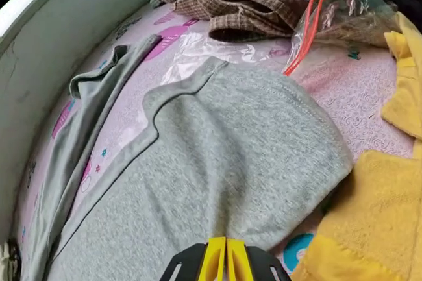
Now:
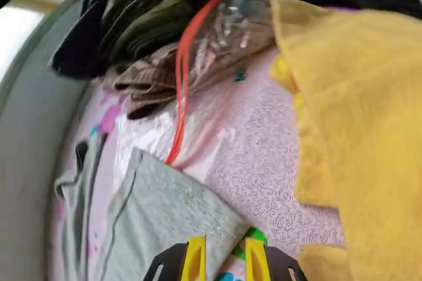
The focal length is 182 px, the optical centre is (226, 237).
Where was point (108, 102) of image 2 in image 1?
[168, 22]
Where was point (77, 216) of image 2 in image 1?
[83, 128]
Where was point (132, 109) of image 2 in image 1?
[232, 24]
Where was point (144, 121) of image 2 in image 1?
[226, 44]
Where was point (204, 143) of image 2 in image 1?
[311, 88]
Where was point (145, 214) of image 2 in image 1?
[213, 129]
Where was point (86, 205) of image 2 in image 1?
[101, 116]
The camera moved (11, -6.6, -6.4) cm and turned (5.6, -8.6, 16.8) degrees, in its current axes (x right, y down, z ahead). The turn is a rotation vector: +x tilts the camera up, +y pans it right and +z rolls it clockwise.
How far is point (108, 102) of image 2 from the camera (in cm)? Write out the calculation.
Same point in image 1: (168, 22)
Lens distortion: too large to triangulate
Estimated depth ≈ 42.4 cm
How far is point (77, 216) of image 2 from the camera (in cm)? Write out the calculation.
Same point in image 1: (83, 128)
Lens distortion: too large to triangulate
Estimated depth ≈ 47.7 cm
